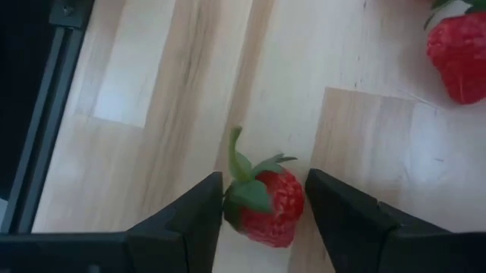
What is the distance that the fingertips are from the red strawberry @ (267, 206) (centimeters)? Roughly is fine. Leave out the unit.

2

